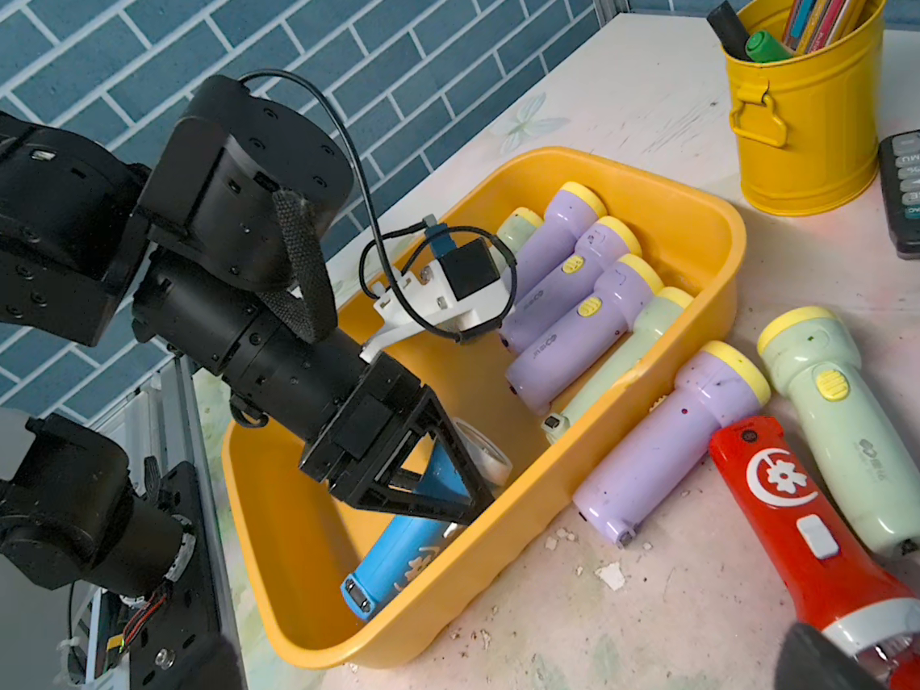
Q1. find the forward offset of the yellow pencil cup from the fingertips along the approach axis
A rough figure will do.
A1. 30 centimeters in the pointing direction.

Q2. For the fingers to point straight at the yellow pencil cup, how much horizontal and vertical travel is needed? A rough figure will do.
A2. You'd go 19 centimeters right and 6 centimeters up.

